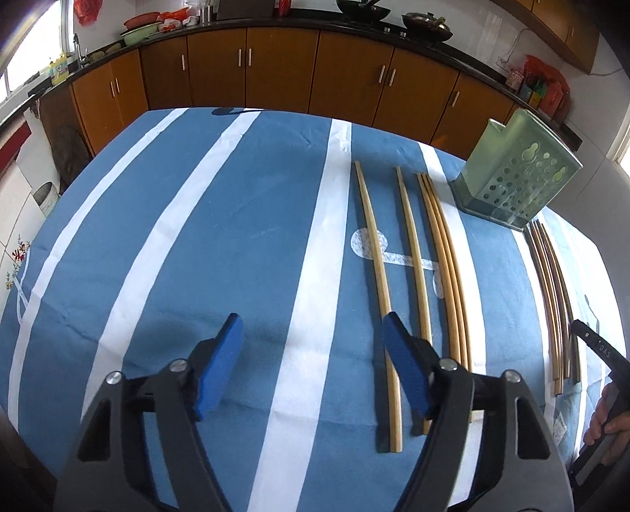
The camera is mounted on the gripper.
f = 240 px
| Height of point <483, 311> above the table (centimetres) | 0.0 |
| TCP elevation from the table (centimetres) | 1.9 |
